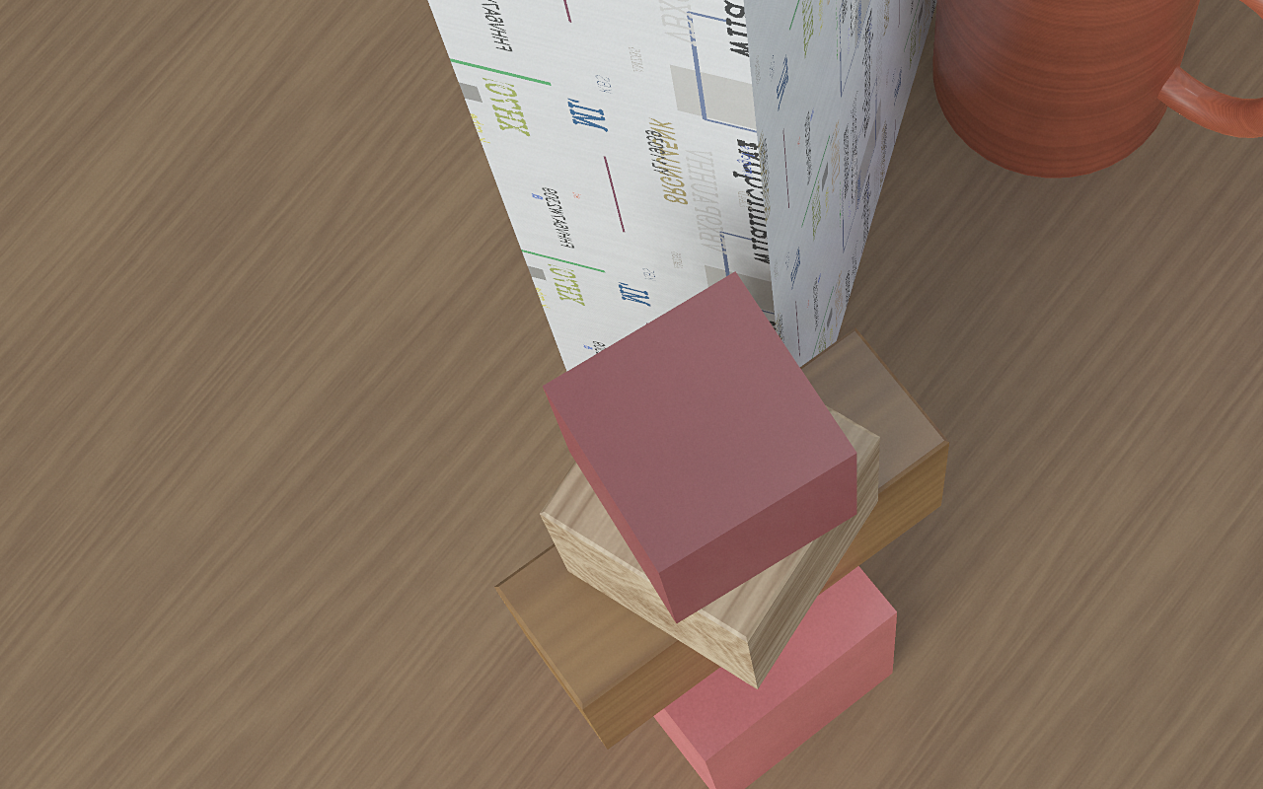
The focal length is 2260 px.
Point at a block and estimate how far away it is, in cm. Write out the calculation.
Pixel: (706, 446)
Opposite edges: (605, 507), (809, 383)
Apparent span = √((809 − 605)² + (507 − 383)²) = 239 px
Actual span ≈ 4.2 cm
Depth = focal length × actual span / apparent span = 2260 × 4.2 / 239 = 39.7 cm
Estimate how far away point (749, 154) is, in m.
0.40
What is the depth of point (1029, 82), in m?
0.57
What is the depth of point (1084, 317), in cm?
60.4
